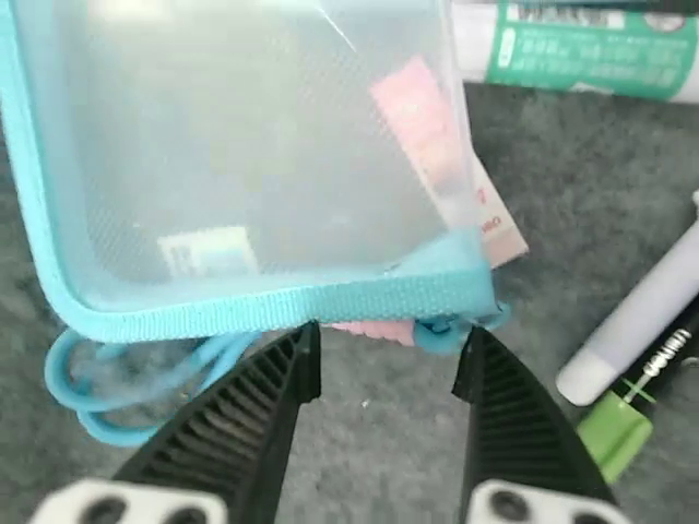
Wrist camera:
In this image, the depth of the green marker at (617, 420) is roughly 0.137 m.
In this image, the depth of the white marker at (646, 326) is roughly 0.135 m.
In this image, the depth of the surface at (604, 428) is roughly 0.139 m.
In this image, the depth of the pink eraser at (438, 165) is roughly 0.142 m.
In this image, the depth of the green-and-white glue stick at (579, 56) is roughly 0.123 m.
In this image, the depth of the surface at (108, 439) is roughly 0.164 m.
